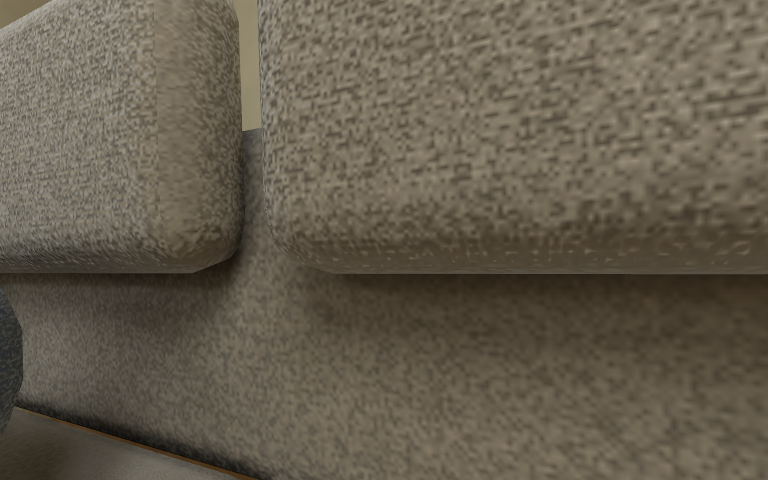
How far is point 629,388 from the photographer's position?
0.363 m

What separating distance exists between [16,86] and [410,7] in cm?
73.6

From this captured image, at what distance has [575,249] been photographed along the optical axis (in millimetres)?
285

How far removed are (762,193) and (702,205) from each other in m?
0.032

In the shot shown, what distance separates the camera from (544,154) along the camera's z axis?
0.268m

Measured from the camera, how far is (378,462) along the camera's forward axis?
0.477 m

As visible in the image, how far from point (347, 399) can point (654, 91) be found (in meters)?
0.505

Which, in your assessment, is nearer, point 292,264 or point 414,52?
point 414,52

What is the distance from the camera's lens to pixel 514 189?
27.8 centimetres

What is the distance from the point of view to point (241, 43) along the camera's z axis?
5.486 ft

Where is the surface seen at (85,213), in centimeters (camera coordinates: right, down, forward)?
(-46.4, -4.1, 50.6)

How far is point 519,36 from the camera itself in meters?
0.274

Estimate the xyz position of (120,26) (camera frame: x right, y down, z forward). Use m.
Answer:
(-0.382, -0.309, 0.471)

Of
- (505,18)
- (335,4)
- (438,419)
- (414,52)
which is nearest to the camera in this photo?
(505,18)

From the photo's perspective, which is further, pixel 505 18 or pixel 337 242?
pixel 337 242

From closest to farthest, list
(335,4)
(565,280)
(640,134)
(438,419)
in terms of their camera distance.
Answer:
(640,134), (335,4), (565,280), (438,419)

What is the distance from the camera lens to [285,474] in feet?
1.797

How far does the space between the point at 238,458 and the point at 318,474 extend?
172 millimetres

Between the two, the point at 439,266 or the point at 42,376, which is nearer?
the point at 439,266

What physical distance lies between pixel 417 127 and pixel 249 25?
181.2 centimetres

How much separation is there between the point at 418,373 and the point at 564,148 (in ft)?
1.107

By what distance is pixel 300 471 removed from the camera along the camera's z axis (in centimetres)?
53.1

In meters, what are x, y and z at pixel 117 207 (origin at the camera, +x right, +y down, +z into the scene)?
(-0.390, -0.048, 0.476)
